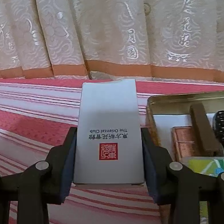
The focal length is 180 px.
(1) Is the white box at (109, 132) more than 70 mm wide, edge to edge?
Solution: No
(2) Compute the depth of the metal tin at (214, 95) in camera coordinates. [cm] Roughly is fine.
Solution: 24
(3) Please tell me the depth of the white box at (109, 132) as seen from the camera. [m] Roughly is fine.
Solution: 0.11
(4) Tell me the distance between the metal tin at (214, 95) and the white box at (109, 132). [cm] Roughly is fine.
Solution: 22
